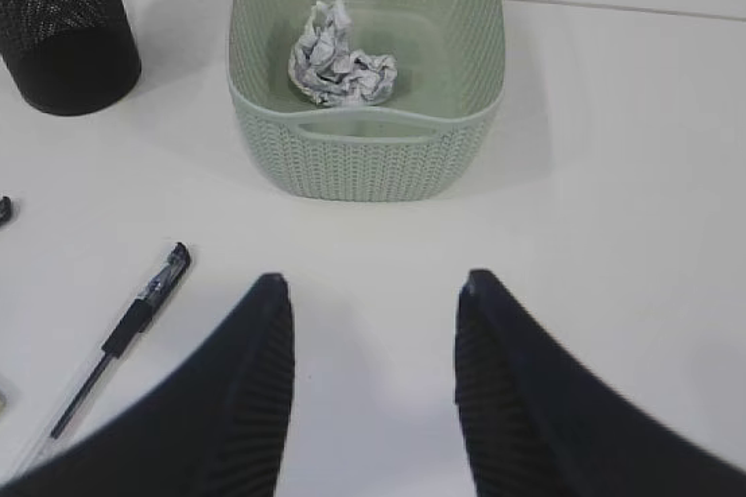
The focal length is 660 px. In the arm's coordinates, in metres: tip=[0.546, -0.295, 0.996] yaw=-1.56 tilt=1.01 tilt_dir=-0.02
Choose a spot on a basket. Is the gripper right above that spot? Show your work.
Basket: at (364, 144)
Where the gripper would land: (344, 472)
Gap right in the image ≈ 0.008 m
Gap up in the image ≈ 0.142 m
Image right, in the arm's axes = (cos(yaw), sin(yaw)) = (cos(-1.56), sin(-1.56)) = (0.011, -1.000)
Image up, in the arm's axes = (-sin(yaw), cos(yaw)) = (1.000, 0.011)
Move = gap right × image right + gap up × image up = 0.008 × (0.011, -1.000) + 0.142 × (1.000, 0.011) = (0.142, -0.006) m
New position = tip + move = (0.546, -0.295) + (0.142, -0.006) = (0.688, -0.301) m
Distance to move = √(0.142² + (-0.006)²) = 0.142 m
Lined up (within 0.02 m)? 0.142 ≥ 0.02, so no
